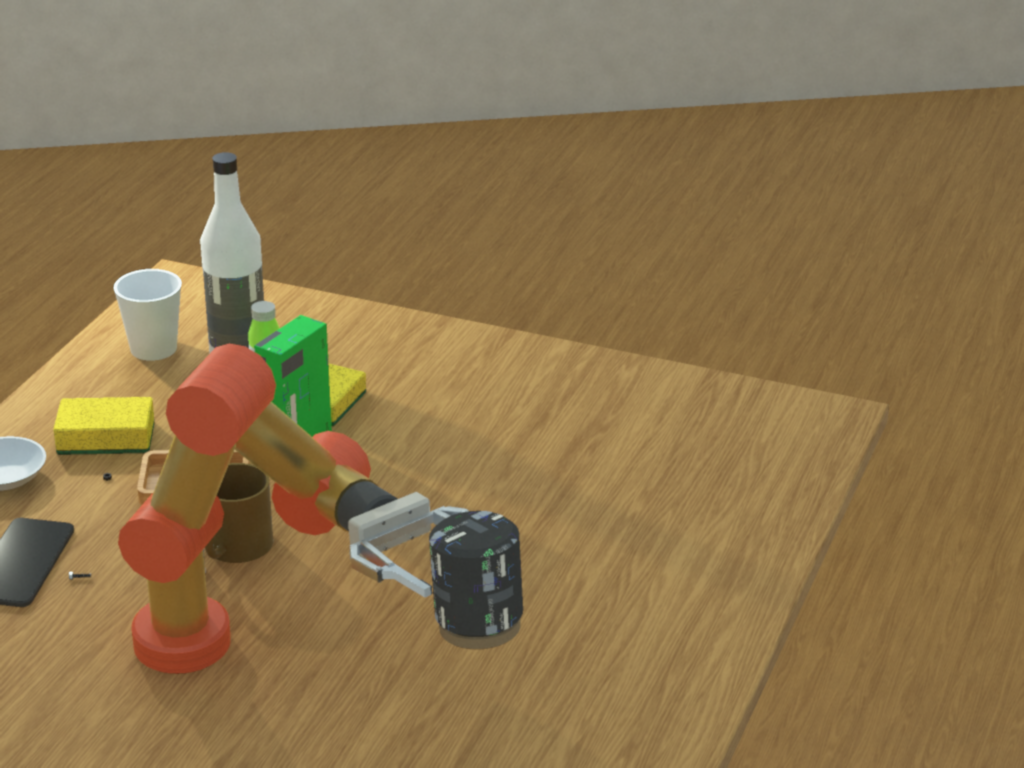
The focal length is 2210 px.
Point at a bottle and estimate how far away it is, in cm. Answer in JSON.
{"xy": [230, 260], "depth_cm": 280.0}
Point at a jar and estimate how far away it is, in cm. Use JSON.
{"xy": [476, 579], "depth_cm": 216.3}
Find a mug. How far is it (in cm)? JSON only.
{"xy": [243, 516], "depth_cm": 251.3}
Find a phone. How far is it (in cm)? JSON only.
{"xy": [29, 557], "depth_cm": 253.9}
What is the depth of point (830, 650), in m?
3.741
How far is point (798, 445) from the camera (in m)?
2.760
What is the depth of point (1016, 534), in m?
4.031
